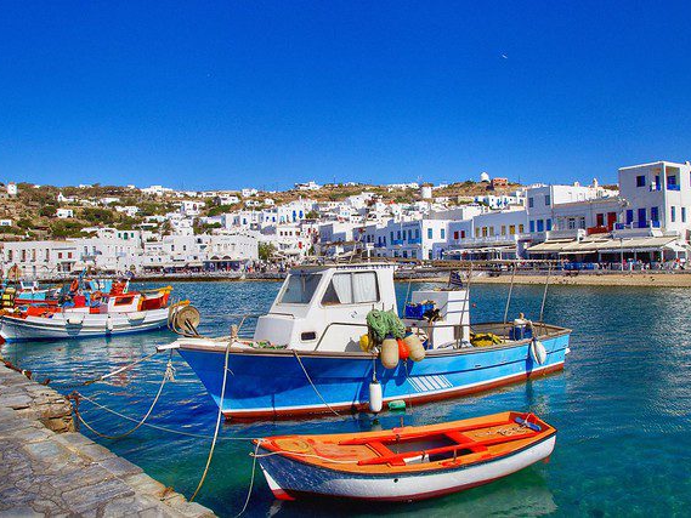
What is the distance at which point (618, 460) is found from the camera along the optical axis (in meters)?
9.51

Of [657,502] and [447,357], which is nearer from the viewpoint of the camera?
[657,502]

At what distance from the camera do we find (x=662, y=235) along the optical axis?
50873 mm

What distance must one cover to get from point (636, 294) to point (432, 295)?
31.4m

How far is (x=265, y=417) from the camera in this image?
35.8 feet

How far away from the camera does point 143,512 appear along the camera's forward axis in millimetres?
5391

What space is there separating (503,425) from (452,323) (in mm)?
5246

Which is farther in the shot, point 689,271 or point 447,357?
point 689,271

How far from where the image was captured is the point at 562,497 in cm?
820

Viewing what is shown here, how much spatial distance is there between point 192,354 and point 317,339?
257 centimetres

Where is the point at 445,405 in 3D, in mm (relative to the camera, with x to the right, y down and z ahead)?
(2142, 3166, 12216)

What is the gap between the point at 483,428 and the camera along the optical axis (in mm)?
8942

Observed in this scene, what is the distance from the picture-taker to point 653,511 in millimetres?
7836

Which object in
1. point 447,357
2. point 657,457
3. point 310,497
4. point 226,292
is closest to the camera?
point 310,497

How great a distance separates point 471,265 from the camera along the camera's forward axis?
13.8 meters

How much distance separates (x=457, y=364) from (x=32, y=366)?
601 inches

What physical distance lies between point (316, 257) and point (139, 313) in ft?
53.7

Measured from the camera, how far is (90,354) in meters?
22.1

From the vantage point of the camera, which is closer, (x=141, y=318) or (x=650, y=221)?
(x=141, y=318)

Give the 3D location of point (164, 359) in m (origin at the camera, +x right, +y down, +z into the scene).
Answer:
(-6.34, 3.53, 19.64)

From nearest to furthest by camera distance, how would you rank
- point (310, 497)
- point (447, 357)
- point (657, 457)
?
point (310, 497) → point (657, 457) → point (447, 357)

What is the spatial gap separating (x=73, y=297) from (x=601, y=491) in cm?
2822

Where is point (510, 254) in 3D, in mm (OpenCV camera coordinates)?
(18665, -542, 64316)
